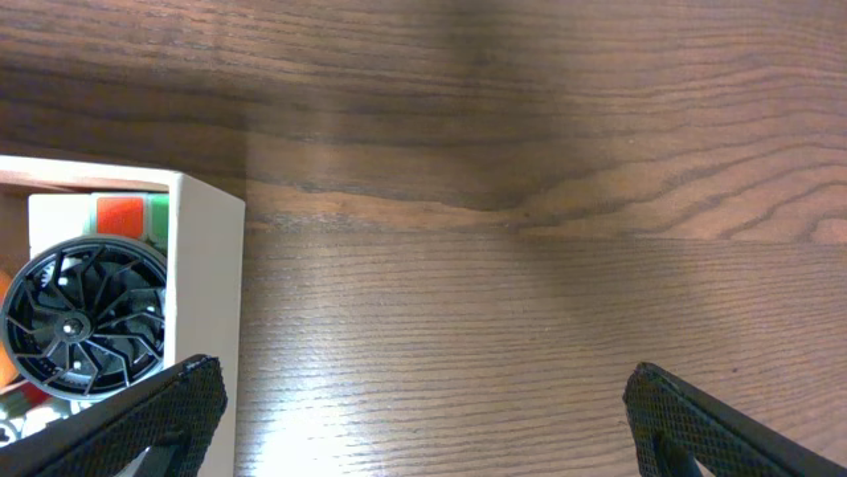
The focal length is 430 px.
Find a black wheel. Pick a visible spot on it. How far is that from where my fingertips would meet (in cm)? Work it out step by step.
Where the fingertips would meet: pixel (418, 394), depth ≈ 9.5 cm
Black wheel: pixel (84, 304), depth ≈ 13.0 cm
Forward = object depth - fingertip depth = 13.0 - 9.5 = 3.5 cm
Right of the fingertips ≈ -10.2 cm
Down from the fingertips ≈ -1.4 cm
Straight-line distance = √(forward² + right² + down²) = √(3.5² + (-10.2)² + (-1.4)²) = 10.9 cm
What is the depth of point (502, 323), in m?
0.248
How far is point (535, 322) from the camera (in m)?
0.252
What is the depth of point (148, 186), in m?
0.132
